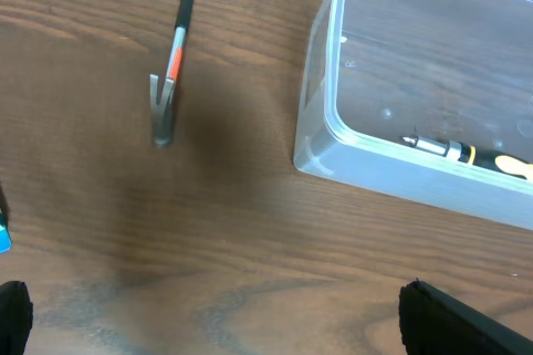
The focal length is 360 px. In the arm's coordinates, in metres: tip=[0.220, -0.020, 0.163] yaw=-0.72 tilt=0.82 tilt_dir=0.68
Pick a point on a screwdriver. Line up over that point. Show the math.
Screwdriver: at (492, 159)
Spot straight below the gripper: (181, 298)
Offset right in the picture ≈ 0.265 m
Offset up in the picture ≈ 0.115 m
Picture right, in the arm's axes = (cos(yaw), sin(yaw)) = (cos(-0.72), sin(-0.72)) = (0.752, -0.659)
Picture up, in the arm's axes = (-sin(yaw), cos(yaw)) = (0.659, 0.752)
Move = offset right × picture right + offset up × picture up = 0.265 × (0.752, -0.659) + 0.115 × (0.659, 0.752) = (0.275, -0.088) m
New position = tip + move = (0.220, -0.020) + (0.275, -0.088) = (0.495, -0.108) m
Length of the move = √(0.275² + (-0.088)²) = 0.289 m
Lined up before the move (within 0.02 m)? 0.289 ≥ 0.02, so no
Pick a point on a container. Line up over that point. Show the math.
Container: at (442, 54)
Spot straight below the gripper: (181, 298)
Offset right in the picture ≈ 0.258 m
Offset up in the picture ≈ 0.240 m
Picture right, in the arm's axes = (cos(yaw), sin(yaw)) = (cos(-0.72), sin(-0.72)) = (0.752, -0.659)
Picture up, in the arm's axes = (-sin(yaw), cos(yaw)) = (0.659, 0.752)
Move = offset right × picture right + offset up × picture up = 0.258 × (0.752, -0.659) + 0.240 × (0.659, 0.752) = (0.352, 0.010) m
New position = tip + move = (0.220, -0.020) + (0.352, 0.010) = (0.572, -0.010) m
Length of the move = √(0.352² + 0.010²) = 0.352 m
Lined up before the move (within 0.02 m)? 0.352 ≥ 0.02, so no
